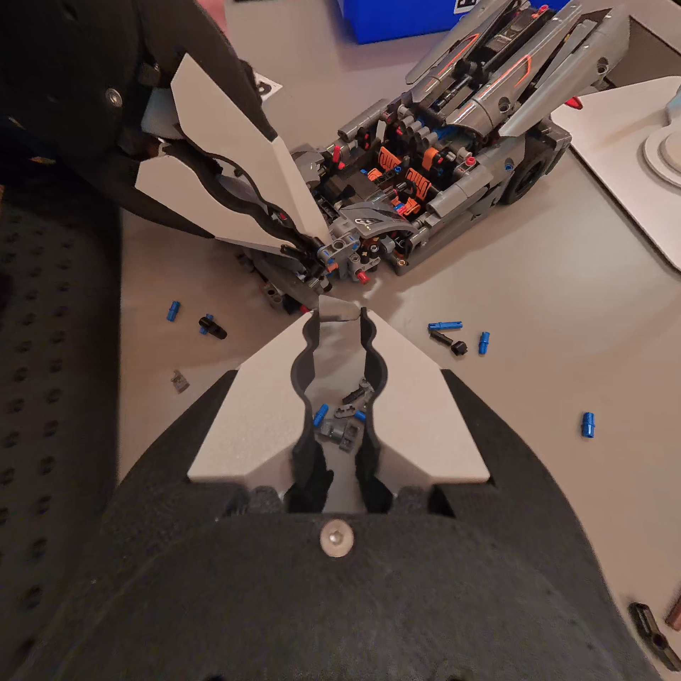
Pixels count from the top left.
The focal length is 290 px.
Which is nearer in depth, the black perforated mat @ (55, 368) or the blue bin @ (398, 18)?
That's the black perforated mat.
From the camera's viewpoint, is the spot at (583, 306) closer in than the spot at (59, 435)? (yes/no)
No.
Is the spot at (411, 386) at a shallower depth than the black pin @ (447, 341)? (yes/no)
Yes.
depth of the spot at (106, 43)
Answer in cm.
Depth: 10.6cm.
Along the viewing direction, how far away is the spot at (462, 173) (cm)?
Roughly 20.0cm from the viewpoint.
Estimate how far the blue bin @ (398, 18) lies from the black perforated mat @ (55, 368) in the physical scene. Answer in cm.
Approximately 49.4cm.
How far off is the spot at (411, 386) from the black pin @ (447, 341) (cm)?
About 12.8cm apart.
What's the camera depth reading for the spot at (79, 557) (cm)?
Close to 15.7cm.
